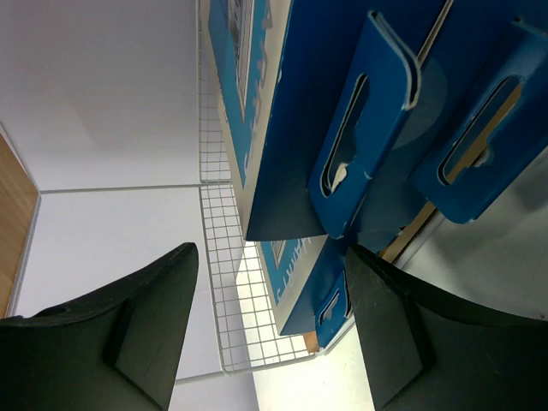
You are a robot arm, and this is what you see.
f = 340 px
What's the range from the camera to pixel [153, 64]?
277 mm from the camera.
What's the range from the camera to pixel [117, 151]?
346 mm from the camera.
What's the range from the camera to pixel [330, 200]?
87 mm from the camera.
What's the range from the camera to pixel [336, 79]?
73 mm from the camera.
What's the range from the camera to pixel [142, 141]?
341 mm from the camera.
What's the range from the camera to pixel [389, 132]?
61 mm from the camera.
